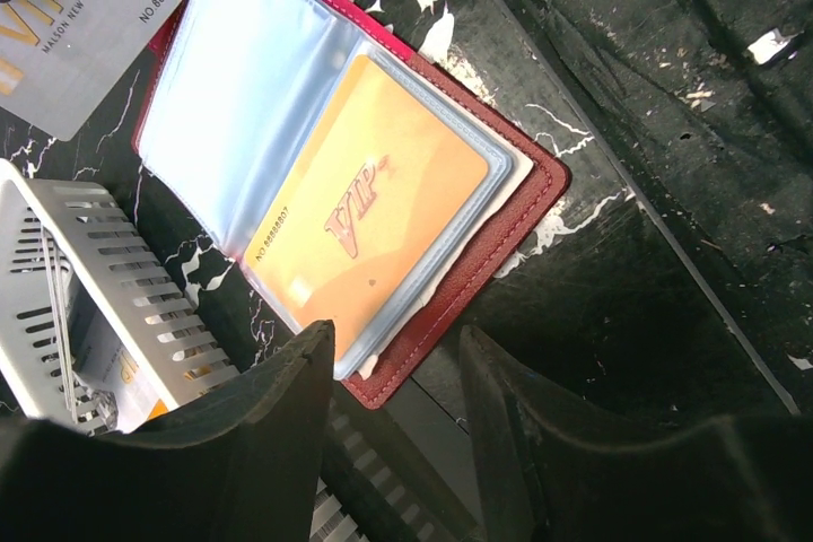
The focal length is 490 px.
(1) Where is the white slotted basket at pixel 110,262 left-right relative to the gripper fingers, and how far? (Unit: millimeters)
Solution: 117 millimeters left
(2) What's the remaining forward stroke to the gold VIP card at pixel 385,175? (Unit: millimeters)
Solution: 34 millimeters
(3) whats the distance to the grey-silver VIP card at pixel 40,53 from the gripper fingers
(Unit: millimeters)
Solution: 155 millimeters
(4) Quick one: depth of the white slotted basket? (Unit: millimeters)
Solution: 197 millimeters
